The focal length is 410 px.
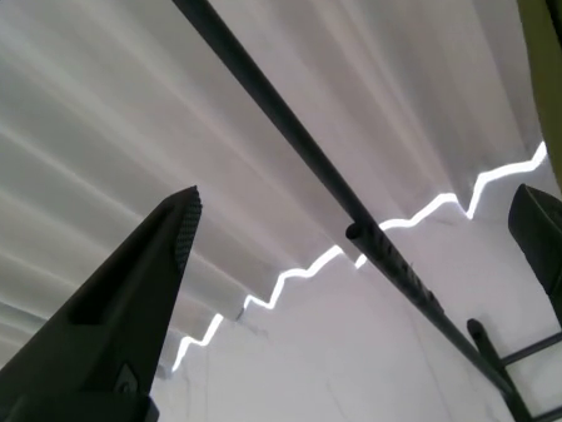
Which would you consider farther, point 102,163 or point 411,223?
point 411,223

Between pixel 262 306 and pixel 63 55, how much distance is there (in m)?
1.030

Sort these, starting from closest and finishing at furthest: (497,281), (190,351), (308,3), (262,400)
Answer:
1. (308,3)
2. (497,281)
3. (262,400)
4. (190,351)

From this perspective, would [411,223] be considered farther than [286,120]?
Yes

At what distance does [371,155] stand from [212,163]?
450 mm

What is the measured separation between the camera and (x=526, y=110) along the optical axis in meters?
1.107

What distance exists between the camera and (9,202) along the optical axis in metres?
1.106

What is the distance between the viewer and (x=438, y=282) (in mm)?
1175

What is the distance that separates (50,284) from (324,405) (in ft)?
2.976

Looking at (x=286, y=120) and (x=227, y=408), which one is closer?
(x=286, y=120)

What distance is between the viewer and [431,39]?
3.122 feet

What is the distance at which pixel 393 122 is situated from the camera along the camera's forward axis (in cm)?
109.8

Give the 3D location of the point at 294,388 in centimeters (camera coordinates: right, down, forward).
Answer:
(4.6, 55.4, 126.3)

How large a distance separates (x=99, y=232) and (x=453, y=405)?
105.8cm

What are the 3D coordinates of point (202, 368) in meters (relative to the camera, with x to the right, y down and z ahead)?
(-0.290, 0.593, 1.559)

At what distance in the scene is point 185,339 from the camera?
5.274 feet

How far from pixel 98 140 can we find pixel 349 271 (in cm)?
87.1

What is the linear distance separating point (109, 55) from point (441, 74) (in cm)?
79.1

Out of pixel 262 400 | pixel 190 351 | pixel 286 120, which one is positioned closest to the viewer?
pixel 286 120

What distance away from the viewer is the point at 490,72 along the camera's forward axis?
1.020 metres

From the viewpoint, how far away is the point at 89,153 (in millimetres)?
1053

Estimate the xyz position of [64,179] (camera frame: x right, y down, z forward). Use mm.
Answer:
(-548, -80, 1091)

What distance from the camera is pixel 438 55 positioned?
38.54 inches
